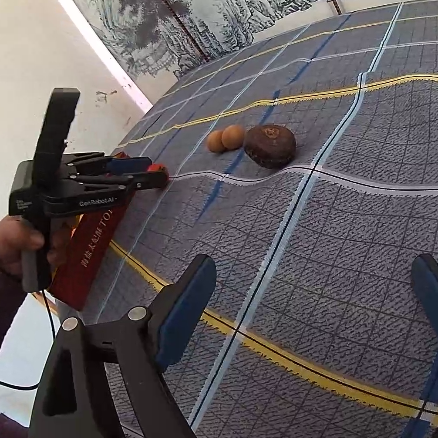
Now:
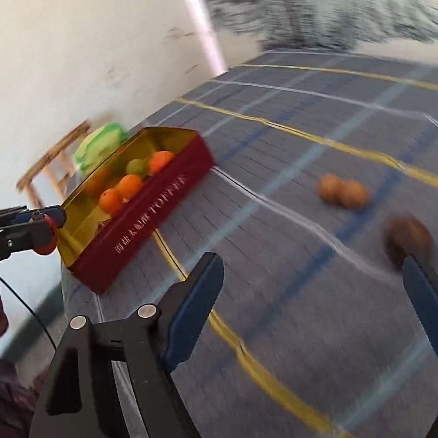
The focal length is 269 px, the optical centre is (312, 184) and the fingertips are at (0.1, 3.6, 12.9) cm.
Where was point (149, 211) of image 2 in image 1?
[100, 225]
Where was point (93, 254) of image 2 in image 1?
[66, 273]
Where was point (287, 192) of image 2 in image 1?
[190, 163]
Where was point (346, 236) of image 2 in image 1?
[232, 168]
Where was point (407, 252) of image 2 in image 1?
[265, 148]
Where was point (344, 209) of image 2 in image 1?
[231, 151]
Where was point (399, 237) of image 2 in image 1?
[254, 139]
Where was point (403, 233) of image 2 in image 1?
[257, 135]
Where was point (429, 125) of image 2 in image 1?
[301, 63]
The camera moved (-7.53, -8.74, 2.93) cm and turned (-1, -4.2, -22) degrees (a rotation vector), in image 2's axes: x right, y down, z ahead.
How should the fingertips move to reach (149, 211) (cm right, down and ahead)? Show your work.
Match in image 1: (100, 225)
Lens distortion: too large to triangulate
Depth: about 26.0 cm
Right of the camera: about -18.2 cm
Down from the camera: about 3.0 cm
Offset = (right, down, depth) - fingertips = (-18.2, 3.0, 26.0) - (0.1, 3.6, 12.9) = (-18.3, -0.6, 13.1) cm
If I closed now, would that point be between the fingertips? no
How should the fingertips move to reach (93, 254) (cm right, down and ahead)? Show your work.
Match in image 1: (66, 273)
Lens distortion: too large to triangulate
Depth: about 19.8 cm
Right of the camera: about -22.2 cm
Down from the camera: about 7.1 cm
Offset = (right, down, depth) - fingertips = (-22.2, 7.1, 19.8) - (0.1, 3.6, 12.9) = (-22.3, 3.5, 6.9) cm
If I closed now, would that point be between the fingertips? no
